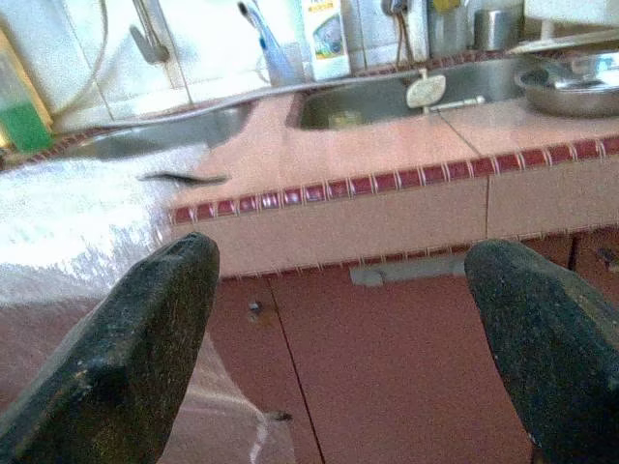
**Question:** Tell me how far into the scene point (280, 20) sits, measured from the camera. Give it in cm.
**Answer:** Around 77.9 cm

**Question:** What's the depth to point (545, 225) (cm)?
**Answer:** Around 32.4 cm

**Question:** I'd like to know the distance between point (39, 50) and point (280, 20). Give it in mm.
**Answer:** Around 519 mm

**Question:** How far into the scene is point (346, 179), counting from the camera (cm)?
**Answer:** Around 33.2 cm

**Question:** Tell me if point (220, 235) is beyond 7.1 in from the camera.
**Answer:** Yes

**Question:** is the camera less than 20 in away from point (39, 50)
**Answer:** No

